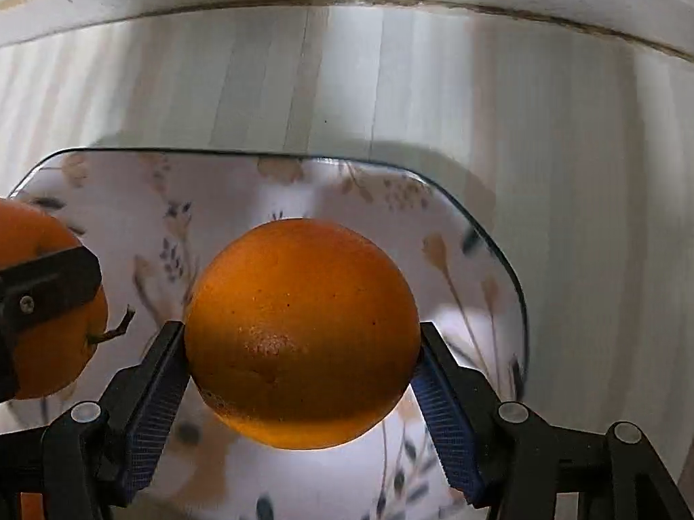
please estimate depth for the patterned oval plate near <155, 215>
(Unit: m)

About 0.189 m

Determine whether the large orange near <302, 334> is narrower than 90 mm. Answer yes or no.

Yes

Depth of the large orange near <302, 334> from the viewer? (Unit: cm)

About 8.6 cm

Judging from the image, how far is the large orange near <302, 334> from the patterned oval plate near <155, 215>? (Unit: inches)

About 5.0 in

